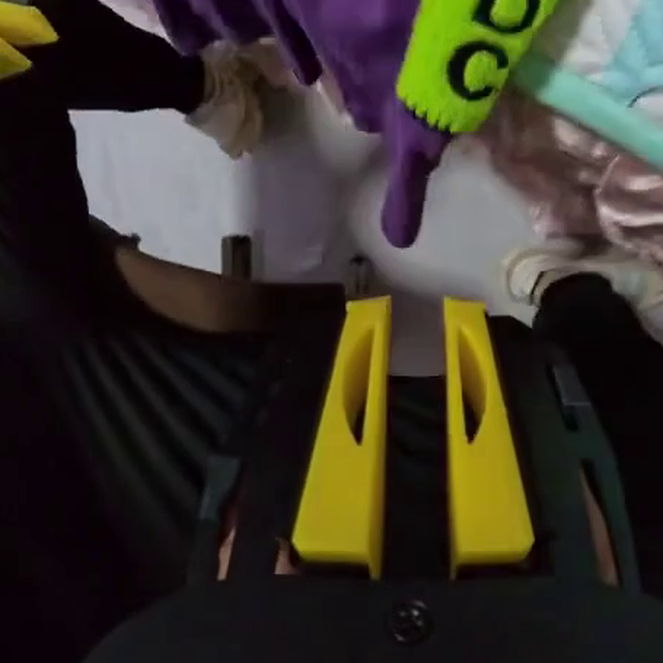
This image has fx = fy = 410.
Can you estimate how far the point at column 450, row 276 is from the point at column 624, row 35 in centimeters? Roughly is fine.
Roughly 67cm in a straight line.
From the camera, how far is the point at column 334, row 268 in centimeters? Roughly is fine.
I'd estimate 88cm.
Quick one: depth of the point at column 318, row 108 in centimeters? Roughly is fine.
The camera is 77cm from the point at column 318, row 108.
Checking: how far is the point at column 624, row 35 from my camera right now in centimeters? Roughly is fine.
10cm.
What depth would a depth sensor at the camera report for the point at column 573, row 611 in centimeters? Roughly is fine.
Depth: 4cm.
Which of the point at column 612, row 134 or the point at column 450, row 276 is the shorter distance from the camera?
The point at column 612, row 134, by the look of it.
